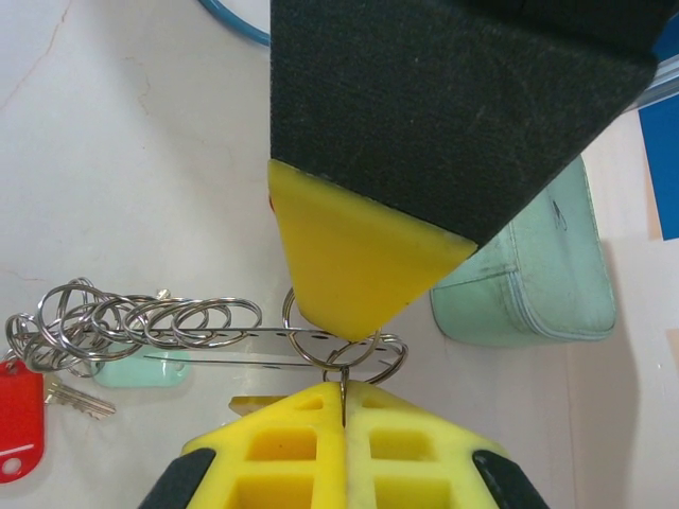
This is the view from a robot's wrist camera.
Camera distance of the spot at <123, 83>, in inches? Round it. about 9 inches
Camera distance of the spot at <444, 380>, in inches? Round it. about 15 inches
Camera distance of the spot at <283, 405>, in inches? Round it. about 3 inches
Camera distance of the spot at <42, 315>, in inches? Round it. about 7 inches
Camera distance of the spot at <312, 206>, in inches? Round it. about 3 inches
